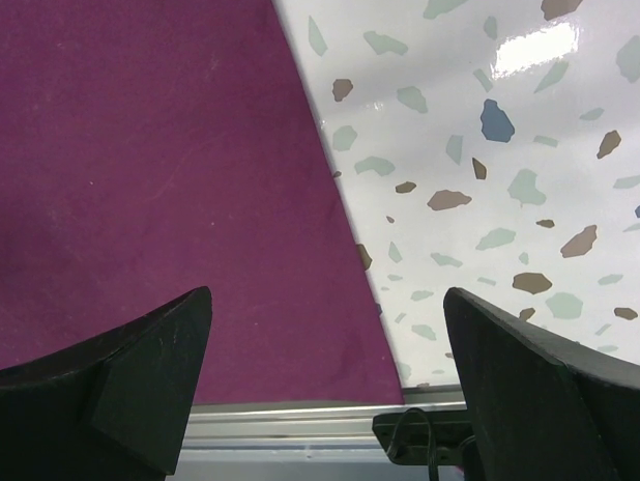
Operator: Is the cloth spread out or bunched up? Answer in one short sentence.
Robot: The cloth is spread out flat.
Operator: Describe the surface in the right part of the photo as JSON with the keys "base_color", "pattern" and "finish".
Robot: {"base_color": "white", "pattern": "terrazzo-like flecks", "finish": "glossy"}
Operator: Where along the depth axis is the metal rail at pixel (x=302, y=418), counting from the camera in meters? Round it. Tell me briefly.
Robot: About 0.37 m from the camera.
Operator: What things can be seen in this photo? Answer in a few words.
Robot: Purple cloth, speckled white surface, metal rail, black object with a cable, gripper fingers
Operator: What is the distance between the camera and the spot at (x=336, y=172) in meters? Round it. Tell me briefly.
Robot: 0.21 m.
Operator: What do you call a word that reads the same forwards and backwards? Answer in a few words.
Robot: A palindrome
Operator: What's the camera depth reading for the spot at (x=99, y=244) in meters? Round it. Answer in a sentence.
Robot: It's about 0.28 m away.
